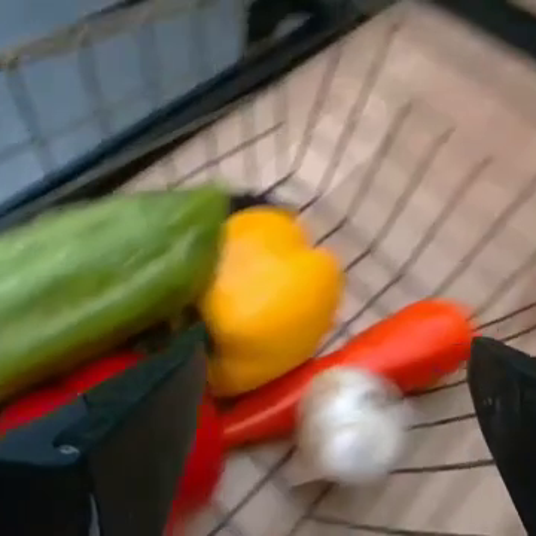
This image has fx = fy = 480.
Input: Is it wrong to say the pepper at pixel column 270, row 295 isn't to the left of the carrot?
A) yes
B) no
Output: A
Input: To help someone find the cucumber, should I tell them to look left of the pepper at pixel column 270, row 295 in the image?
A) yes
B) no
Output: A
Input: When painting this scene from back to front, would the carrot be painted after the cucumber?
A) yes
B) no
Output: B
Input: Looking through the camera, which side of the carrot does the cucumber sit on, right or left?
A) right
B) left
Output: B
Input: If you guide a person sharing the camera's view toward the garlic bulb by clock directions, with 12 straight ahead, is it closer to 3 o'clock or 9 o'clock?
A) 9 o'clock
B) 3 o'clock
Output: B
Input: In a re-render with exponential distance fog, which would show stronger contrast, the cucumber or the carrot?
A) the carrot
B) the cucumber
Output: B
